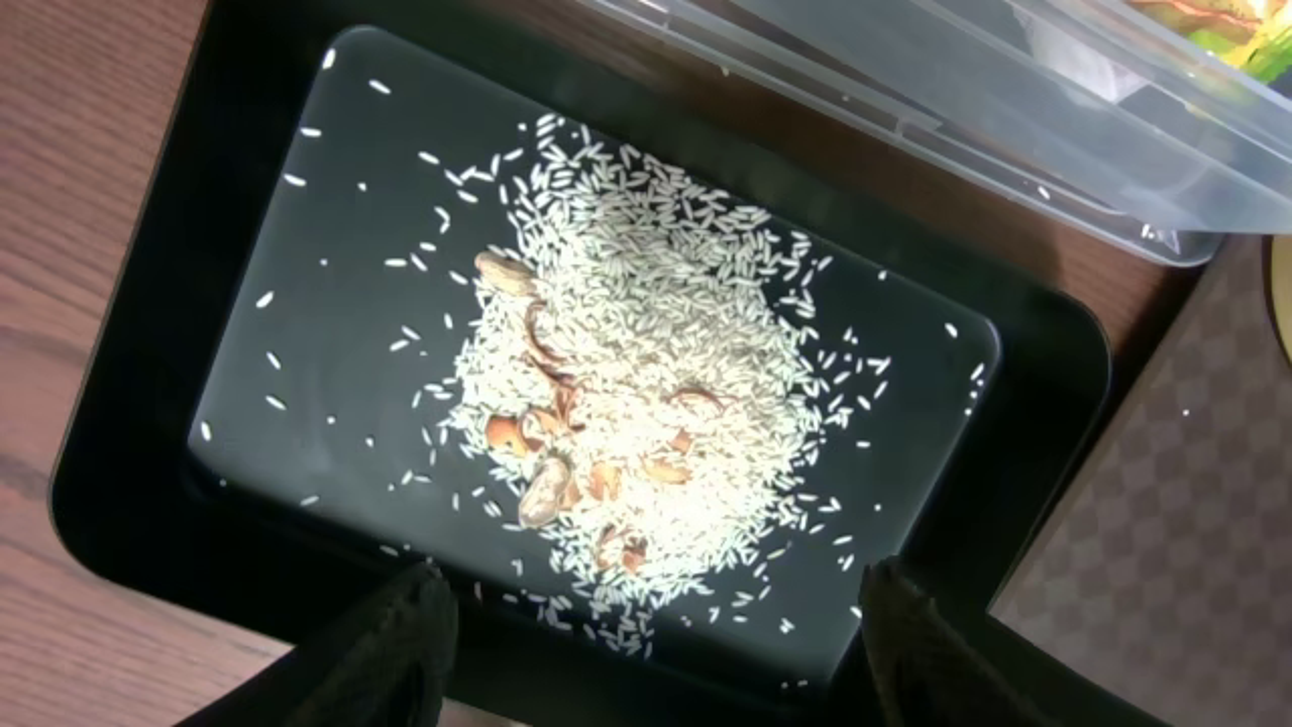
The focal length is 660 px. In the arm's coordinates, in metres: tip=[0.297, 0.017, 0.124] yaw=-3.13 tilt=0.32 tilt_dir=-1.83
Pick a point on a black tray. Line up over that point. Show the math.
Black tray: pixel (223, 554)
Spot straight below the gripper: (614, 408)
Offset right in the image ≈ -0.126 m
Offset up in the image ≈ -0.047 m
Image right, in the arm's axes = (cos(yaw), sin(yaw)) = (cos(-3.13), sin(-3.13)) = (-1.000, -0.012)
Image up, in the arm's axes = (-sin(yaw), cos(yaw)) = (0.012, -1.000)
Move = offset right × image right + offset up × image up = -0.126 × (-1.000, -0.012) + (-0.047) × (0.012, -1.000) = (0.125, 0.049) m
Target = tip + move = (0.297, 0.017) + (0.125, 0.049) = (0.422, 0.066) m
Length of the move = √(0.125² + 0.049²) = 0.134 m
Lined up before moving (within 0.02 m)? 0.134 ≥ 0.02, so no
